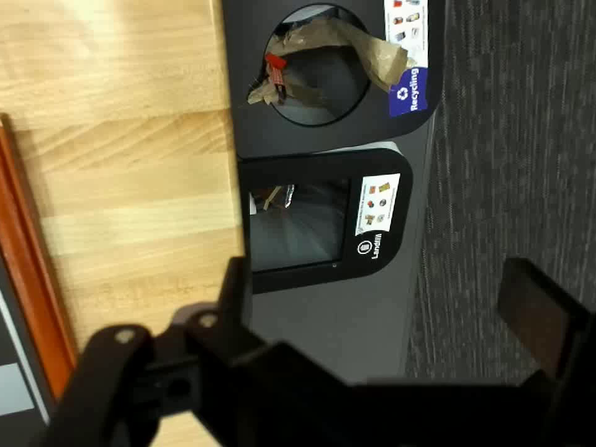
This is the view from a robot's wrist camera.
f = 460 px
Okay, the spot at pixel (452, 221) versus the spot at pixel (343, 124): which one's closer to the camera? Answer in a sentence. For the spot at pixel (452, 221) versus the spot at pixel (343, 124), closer to the camera is the spot at pixel (343, 124).
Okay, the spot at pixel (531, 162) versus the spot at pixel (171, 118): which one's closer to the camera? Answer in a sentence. For the spot at pixel (531, 162) versus the spot at pixel (171, 118), closer to the camera is the spot at pixel (171, 118).
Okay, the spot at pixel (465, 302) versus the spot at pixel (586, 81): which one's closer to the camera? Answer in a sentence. For the spot at pixel (465, 302) versus the spot at pixel (586, 81), closer to the camera is the spot at pixel (586, 81).
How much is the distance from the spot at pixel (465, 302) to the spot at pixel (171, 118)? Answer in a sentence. The distance of the spot at pixel (465, 302) from the spot at pixel (171, 118) is about 1.86 m.
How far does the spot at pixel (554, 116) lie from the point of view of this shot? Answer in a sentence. From the lens, the spot at pixel (554, 116) is about 1.61 m away.
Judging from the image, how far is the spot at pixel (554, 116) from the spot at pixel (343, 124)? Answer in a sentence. The distance from the spot at pixel (554, 116) to the spot at pixel (343, 124) is 1.16 m.
